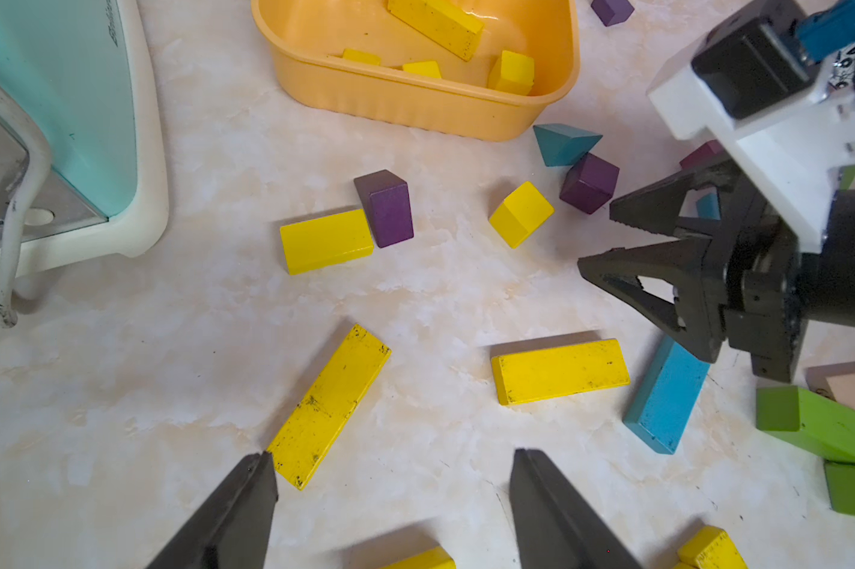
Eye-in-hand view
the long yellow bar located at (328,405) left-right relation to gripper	left
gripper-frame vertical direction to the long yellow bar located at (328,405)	down
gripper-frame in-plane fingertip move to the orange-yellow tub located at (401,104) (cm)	right by 0.9 / up by 4.2
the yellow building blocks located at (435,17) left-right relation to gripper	right
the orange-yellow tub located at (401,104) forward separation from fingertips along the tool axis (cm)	25.6
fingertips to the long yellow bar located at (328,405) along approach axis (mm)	114
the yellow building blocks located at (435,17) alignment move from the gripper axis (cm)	right by 4.0 / up by 9.8
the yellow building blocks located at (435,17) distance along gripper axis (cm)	34.0
